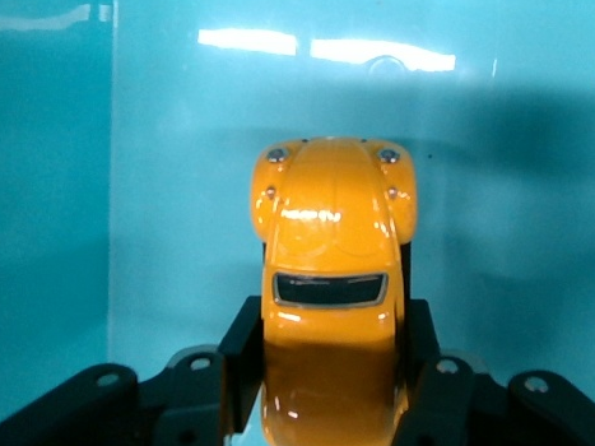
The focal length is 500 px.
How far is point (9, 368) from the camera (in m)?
0.168
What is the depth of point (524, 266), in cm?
19.3
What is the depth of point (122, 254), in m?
0.209
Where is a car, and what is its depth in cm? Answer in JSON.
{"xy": [333, 199], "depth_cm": 12.8}
